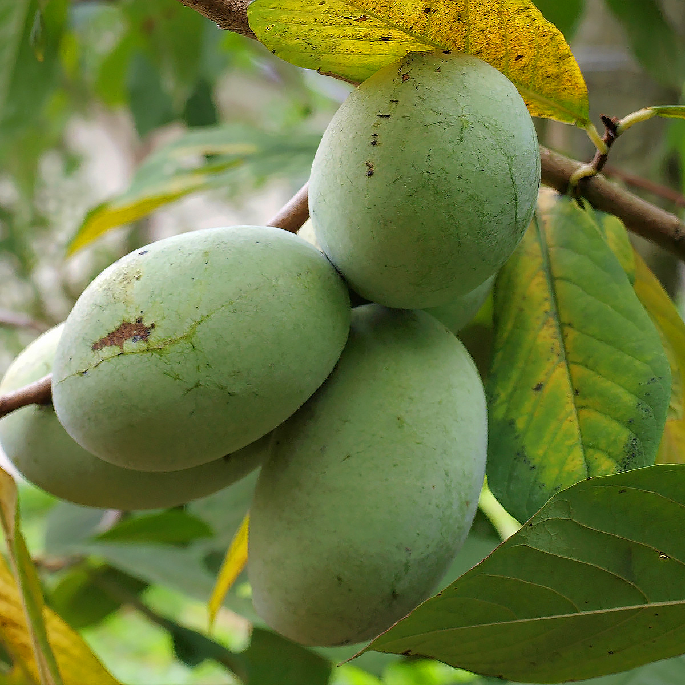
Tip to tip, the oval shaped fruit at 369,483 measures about 11 cm.
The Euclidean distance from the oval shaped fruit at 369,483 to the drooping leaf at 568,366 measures 8 cm.
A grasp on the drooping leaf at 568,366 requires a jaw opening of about 6 cm.
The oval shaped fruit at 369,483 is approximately 6 cm in width.
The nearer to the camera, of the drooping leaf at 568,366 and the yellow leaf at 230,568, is the drooping leaf.
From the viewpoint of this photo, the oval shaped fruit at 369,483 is 30 cm away.
